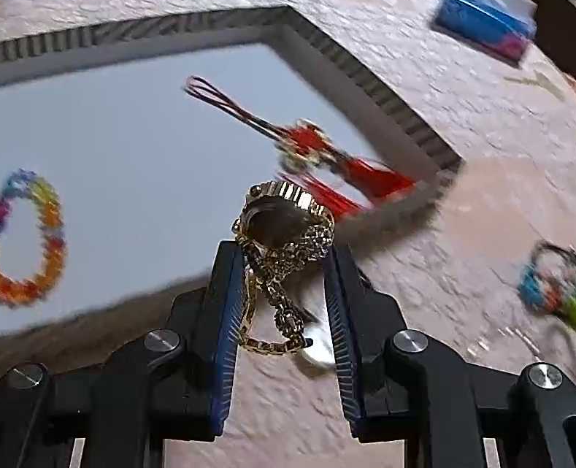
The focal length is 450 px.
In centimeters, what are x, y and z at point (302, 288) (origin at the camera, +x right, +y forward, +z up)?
(0.8, 24.3, -2.9)

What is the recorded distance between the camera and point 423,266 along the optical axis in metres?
0.27

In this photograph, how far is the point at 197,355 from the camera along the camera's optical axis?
8.3cm

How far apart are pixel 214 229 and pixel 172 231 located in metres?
0.02

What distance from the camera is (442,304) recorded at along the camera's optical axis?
0.25m

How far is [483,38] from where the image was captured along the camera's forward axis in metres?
0.51

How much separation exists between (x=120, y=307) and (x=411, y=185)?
0.21 meters

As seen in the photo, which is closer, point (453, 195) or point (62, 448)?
point (62, 448)

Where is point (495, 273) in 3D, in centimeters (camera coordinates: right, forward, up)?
(13.7, 27.8, -3.1)

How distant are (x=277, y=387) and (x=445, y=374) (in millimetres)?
144

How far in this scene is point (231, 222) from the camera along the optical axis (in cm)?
25.9

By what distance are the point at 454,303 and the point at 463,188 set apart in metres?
0.10

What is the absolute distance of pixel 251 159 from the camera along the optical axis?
294 mm

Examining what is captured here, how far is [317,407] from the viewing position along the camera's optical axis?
0.20 meters

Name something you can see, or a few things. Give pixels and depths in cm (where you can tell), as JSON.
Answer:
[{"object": "rainbow bead bracelet", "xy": [20, 250]}, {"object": "chain band", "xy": [285, 229]}, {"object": "red knot tassel", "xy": [309, 142], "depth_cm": 30.9}, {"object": "striped tray", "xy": [361, 82], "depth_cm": 33.7}]

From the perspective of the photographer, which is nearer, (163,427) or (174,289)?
(163,427)

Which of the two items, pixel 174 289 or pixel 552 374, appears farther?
pixel 174 289

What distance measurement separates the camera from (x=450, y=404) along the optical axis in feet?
0.23
